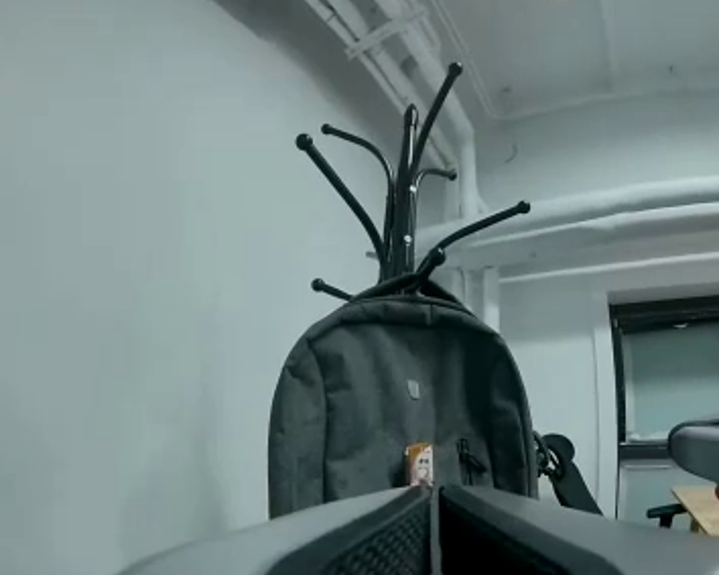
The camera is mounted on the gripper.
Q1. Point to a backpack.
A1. (393,419)

